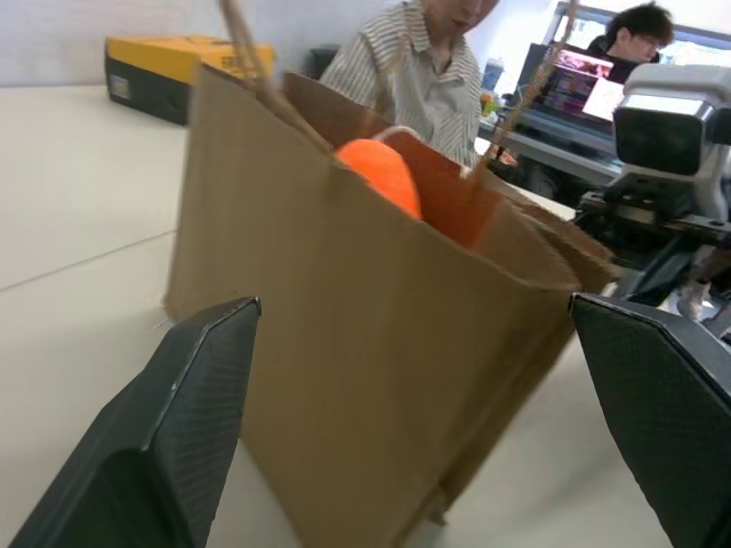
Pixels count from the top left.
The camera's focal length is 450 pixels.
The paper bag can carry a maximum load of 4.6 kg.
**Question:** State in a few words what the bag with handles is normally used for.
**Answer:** Carrying items

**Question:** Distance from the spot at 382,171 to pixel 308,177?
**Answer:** 4.9 centimeters.

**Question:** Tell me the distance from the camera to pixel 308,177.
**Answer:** 14.3 centimeters.

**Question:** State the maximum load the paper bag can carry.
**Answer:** The paper bag can carry a maximum load of 4.6 kg.

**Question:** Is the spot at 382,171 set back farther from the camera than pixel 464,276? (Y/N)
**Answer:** Y.

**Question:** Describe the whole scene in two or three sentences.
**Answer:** A brown paper bag with an orange object inside stands tilted on a pale tabletop between two dark gripper fingers. A yellow and black box sits on the table behind it. In the background are a person in a striped shirt, another person with dark hair near some screens, and some grey and black equipment on the right.

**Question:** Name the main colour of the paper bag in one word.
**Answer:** Brown

